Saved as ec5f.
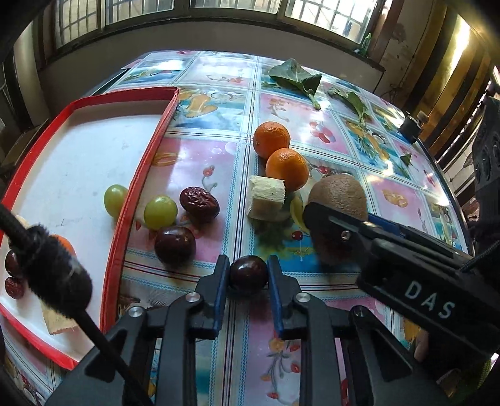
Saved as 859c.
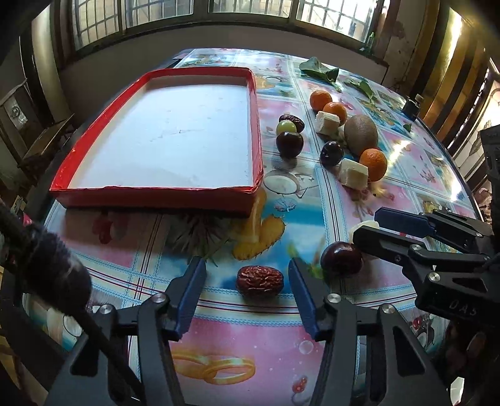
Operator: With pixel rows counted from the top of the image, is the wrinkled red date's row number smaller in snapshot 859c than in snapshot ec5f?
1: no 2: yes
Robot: 1
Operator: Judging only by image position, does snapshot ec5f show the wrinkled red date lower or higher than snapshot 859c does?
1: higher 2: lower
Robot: 1
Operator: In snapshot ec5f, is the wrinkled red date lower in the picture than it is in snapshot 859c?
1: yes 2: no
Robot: 2
